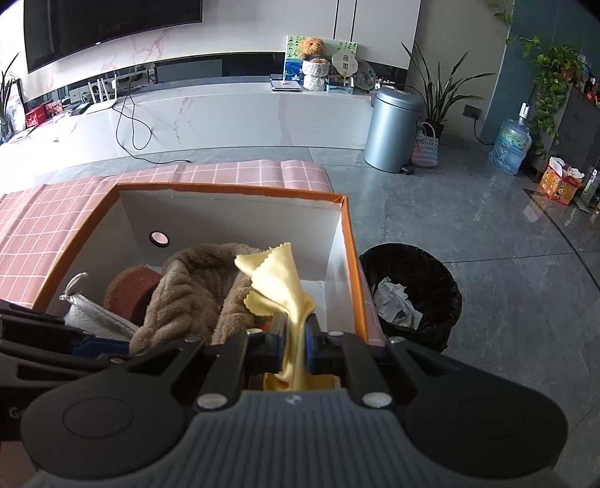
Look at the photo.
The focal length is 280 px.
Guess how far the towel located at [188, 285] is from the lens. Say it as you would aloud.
sixteen centimetres
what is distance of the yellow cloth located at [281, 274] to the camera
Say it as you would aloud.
fifteen centimetres
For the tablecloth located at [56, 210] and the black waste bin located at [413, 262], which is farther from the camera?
the black waste bin
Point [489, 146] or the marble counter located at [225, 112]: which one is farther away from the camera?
point [489, 146]
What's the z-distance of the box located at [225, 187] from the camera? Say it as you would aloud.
twenty-three centimetres
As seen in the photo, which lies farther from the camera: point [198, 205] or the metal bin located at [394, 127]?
the metal bin located at [394, 127]
